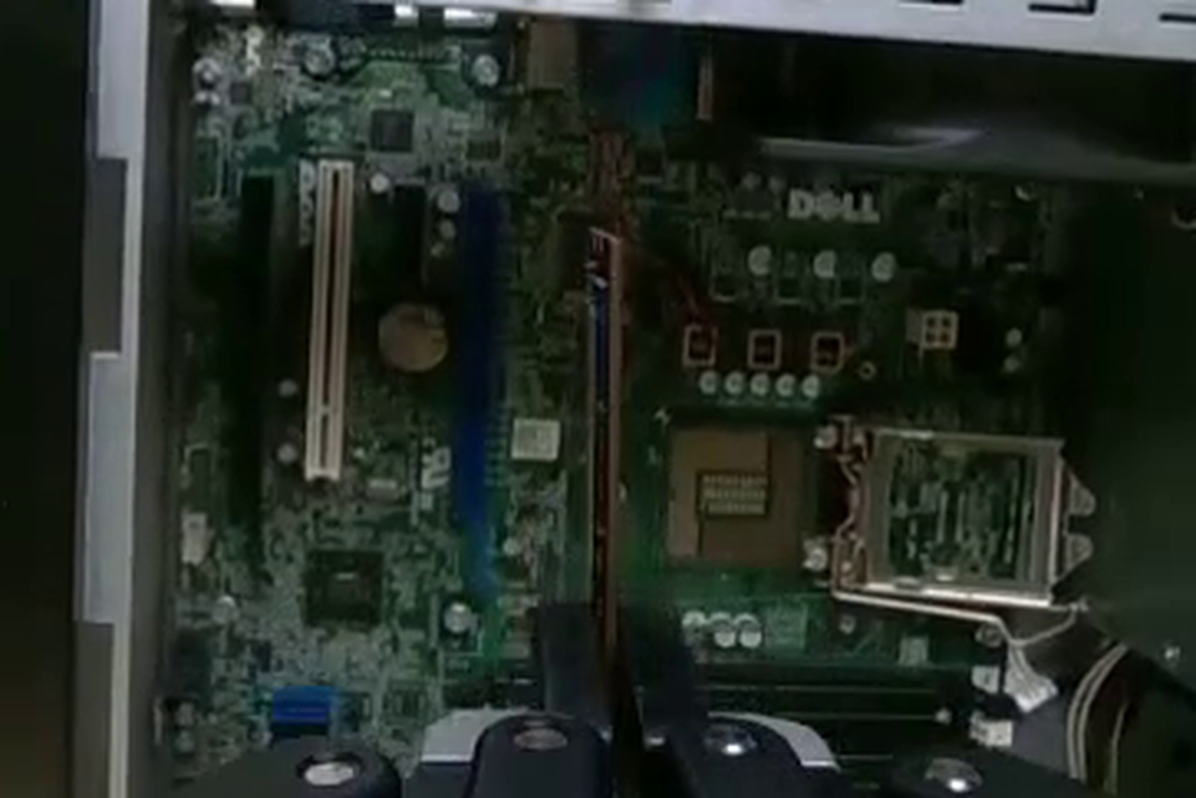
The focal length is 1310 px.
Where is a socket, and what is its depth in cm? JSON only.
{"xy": [947, 506], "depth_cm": 38.2}
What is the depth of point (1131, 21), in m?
0.211
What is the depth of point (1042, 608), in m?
0.395
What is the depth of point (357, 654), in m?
0.375
